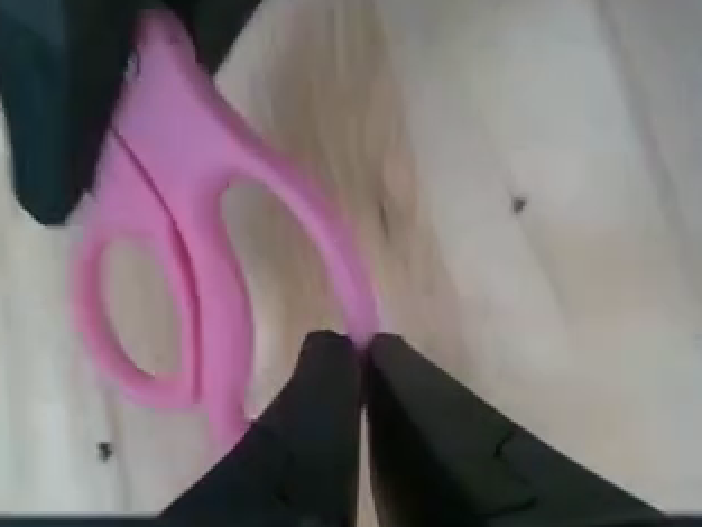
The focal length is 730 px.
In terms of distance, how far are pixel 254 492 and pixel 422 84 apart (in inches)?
4.30

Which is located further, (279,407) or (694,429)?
(694,429)

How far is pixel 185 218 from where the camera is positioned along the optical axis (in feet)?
0.35

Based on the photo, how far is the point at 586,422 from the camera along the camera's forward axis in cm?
13.5

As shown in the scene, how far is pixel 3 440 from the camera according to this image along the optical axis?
151 mm

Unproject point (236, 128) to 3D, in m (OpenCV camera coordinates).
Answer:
(-0.016, -0.019, 0.102)

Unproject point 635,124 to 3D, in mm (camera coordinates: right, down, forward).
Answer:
(55, -27, 144)

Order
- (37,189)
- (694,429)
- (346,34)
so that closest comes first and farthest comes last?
(37,189), (694,429), (346,34)

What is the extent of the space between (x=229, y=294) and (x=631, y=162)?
8.2cm

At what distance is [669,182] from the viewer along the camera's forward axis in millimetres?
141

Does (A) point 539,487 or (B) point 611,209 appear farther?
(B) point 611,209

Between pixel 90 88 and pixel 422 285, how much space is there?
0.242 feet

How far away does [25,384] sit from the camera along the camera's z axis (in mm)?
152

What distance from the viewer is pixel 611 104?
145 mm

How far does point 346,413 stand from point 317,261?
0.07m

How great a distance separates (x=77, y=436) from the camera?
148 millimetres

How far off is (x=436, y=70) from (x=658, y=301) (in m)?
0.06

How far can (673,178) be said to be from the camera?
0.14 metres

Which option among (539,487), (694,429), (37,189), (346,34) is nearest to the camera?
(539,487)

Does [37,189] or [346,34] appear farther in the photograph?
[346,34]

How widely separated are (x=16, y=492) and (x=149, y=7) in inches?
4.16

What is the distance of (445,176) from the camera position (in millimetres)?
147

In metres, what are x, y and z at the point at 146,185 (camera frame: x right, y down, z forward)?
(-0.031, -0.012, 0.107)
